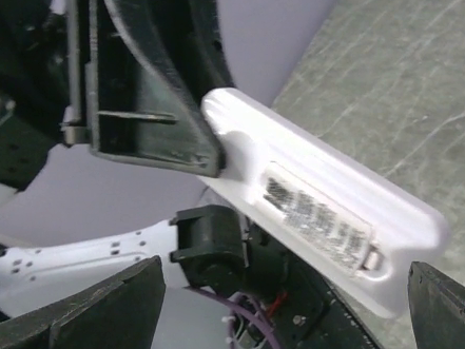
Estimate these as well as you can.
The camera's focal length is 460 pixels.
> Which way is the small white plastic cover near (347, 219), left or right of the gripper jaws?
right
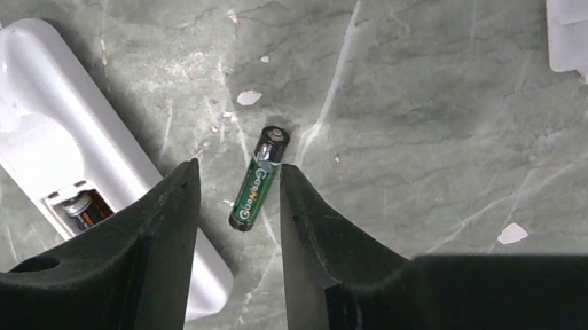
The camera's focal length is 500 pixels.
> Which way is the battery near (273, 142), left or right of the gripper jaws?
right
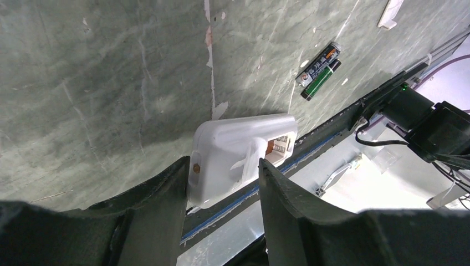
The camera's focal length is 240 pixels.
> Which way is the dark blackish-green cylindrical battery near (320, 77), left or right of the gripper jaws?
right
